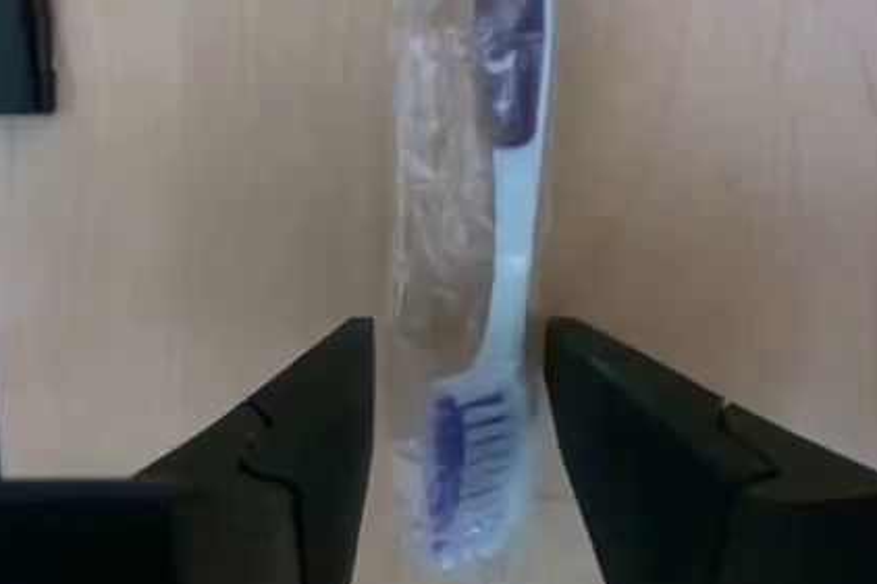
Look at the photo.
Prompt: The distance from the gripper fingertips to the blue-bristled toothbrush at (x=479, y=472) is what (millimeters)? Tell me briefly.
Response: About 20mm from the blue-bristled toothbrush at (x=479, y=472).

